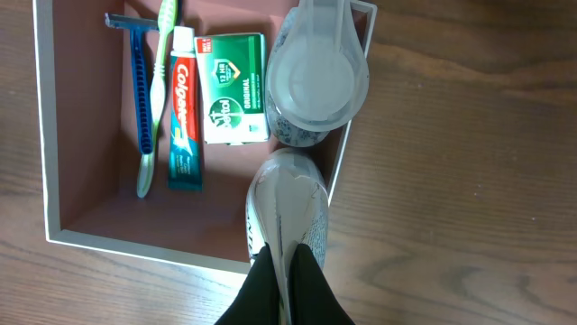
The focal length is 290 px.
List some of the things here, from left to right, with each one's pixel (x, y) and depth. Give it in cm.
- white open box: [90, 156], 23.4 cm
- blue razor: [136, 27], 23.3 cm
- green toothbrush: [160, 84], 25.0 cm
- red toothpaste tube: [185, 159], 27.1 cm
- green soap box: [232, 67], 23.1 cm

